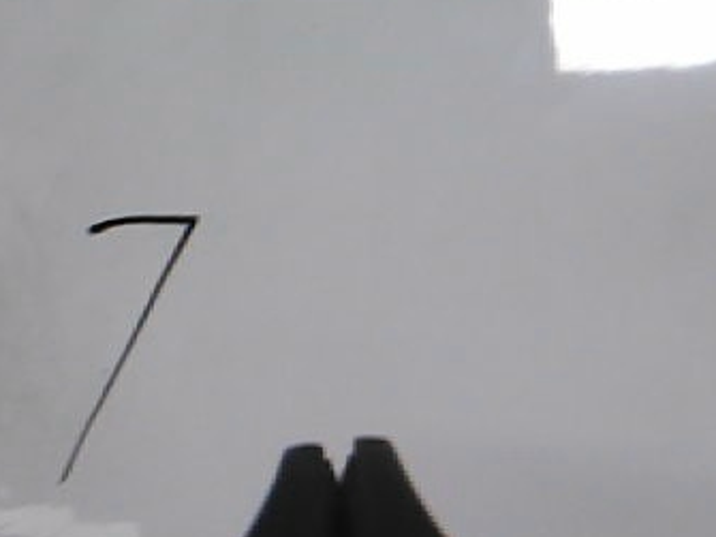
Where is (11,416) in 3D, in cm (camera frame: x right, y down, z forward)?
(-12.8, 5.5, 38.9)

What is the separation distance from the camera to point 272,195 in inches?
14.88

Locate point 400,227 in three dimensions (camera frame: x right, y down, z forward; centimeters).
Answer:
(1.5, -1.4, 35.8)

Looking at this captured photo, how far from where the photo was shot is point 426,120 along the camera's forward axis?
366 mm

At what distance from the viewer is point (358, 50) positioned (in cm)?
38.3

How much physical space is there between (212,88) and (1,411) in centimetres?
14.5

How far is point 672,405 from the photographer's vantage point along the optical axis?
12.36 inches

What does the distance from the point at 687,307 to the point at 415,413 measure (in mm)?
90

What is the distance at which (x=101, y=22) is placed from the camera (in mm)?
427

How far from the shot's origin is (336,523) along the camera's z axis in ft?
0.31

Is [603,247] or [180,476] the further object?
[180,476]

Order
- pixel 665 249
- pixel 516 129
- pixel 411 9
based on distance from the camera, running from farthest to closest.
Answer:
pixel 411 9
pixel 516 129
pixel 665 249

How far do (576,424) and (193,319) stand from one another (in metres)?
0.14

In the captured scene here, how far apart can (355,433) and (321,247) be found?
0.217 feet

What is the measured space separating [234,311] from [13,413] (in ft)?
0.31

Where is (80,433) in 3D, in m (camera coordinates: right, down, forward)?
(-0.100, 0.059, 0.377)

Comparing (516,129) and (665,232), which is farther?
(516,129)

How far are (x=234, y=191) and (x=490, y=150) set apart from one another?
0.10 m

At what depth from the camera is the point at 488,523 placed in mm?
322

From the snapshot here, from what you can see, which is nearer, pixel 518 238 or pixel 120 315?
pixel 518 238

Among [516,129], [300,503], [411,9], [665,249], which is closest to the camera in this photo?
[300,503]

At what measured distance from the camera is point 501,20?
1.204ft

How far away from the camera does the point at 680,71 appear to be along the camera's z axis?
0.34 metres
